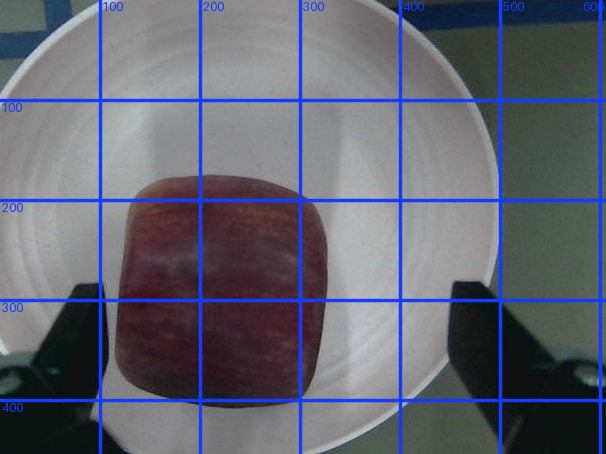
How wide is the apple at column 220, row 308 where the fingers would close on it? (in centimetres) 5.9
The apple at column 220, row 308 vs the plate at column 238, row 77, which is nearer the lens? apple
